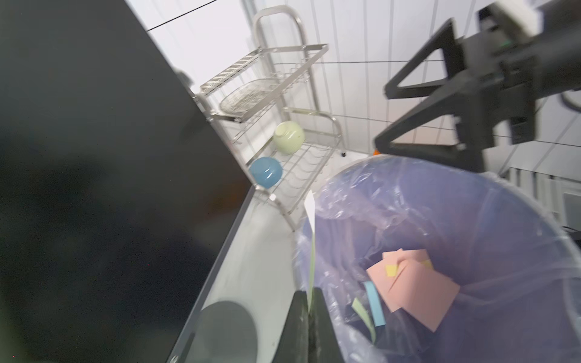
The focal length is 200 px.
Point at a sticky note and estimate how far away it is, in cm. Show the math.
Position in the image: (422, 290)
Opposite edges: (408, 312), (434, 270)
Size in the image = √((434 − 408)² + (312 − 270)²) = 49 px
Physical size ≈ 7.0 cm
Depth = focal length × physical size ÷ size in the image = 200 × 7.0 ÷ 49 = 28.6 cm
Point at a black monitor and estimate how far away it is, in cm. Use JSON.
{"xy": [126, 193], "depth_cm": 21.6}
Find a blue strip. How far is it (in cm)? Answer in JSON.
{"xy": [372, 292], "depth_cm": 31.9}
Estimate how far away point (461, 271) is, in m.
0.280
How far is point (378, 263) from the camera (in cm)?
34.2
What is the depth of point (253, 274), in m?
0.499
